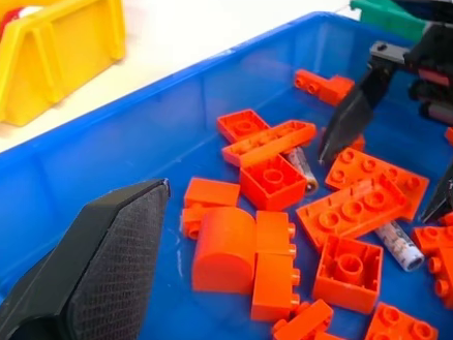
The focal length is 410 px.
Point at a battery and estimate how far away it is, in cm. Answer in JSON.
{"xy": [397, 242], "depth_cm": 22.9}
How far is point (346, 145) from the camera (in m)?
0.264
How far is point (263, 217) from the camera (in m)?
0.227
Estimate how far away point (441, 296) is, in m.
0.209
